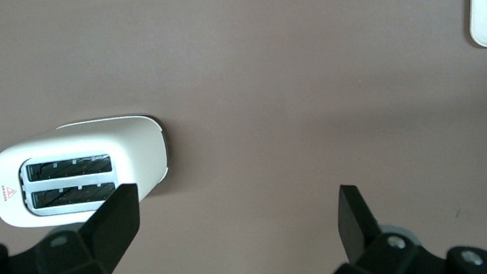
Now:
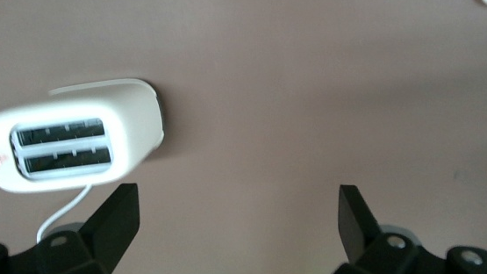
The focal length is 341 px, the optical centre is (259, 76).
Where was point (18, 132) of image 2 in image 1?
[28, 166]
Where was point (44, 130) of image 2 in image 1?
[52, 164]
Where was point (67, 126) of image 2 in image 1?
[74, 160]
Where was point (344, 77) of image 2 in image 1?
[344, 115]
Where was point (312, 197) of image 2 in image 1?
[314, 235]
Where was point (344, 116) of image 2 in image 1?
[345, 153]
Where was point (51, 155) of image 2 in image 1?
[57, 189]
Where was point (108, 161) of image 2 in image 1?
hidden
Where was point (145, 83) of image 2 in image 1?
[151, 119]
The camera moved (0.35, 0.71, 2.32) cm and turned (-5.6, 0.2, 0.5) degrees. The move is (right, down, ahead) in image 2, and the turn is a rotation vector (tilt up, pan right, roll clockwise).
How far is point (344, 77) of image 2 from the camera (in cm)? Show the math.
Match in image 1: (344, 115)
Lens distortion: small
Corrected for the turn = (344, 115) rotated by (5.6, -0.2, -0.5) degrees = (342, 81)
Parallax in y = 81 - 77 = 4 px, too small to triangulate
Depth ≈ 61.8 cm
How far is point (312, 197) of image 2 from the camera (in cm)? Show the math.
Match in image 1: (314, 235)
Lens distortion: small
Corrected for the turn = (314, 235) rotated by (5.6, -0.2, -0.5) degrees = (312, 196)
Parallax in y = 196 - 197 = -1 px, too small to triangulate
Depth ≈ 65.3 cm
